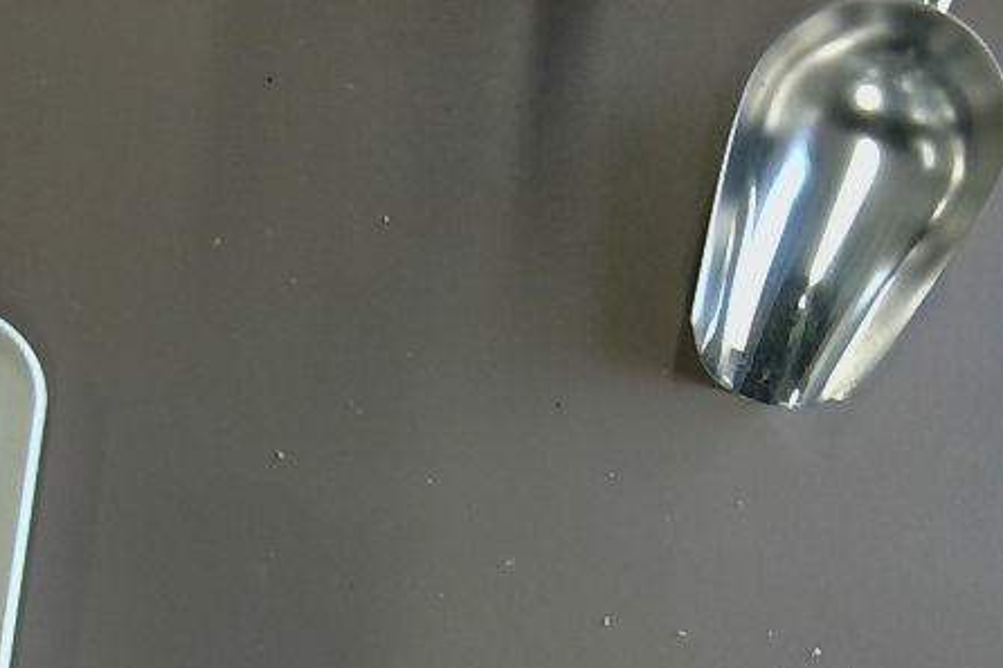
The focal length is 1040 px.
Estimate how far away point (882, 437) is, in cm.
40.1
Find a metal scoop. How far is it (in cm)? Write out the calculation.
Pixel: (866, 147)
Edges: (740, 110), (988, 193)
Apparent size = sqrt((988 - 740)^2 + (193 - 110)^2) = 262 px
Physical size: about 9.5 cm
Distance from the camera = focal length * physical size / apparent size = 1040 * 9.5 / 262 = 37.7 cm
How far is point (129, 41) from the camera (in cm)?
40.1
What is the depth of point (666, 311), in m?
0.40
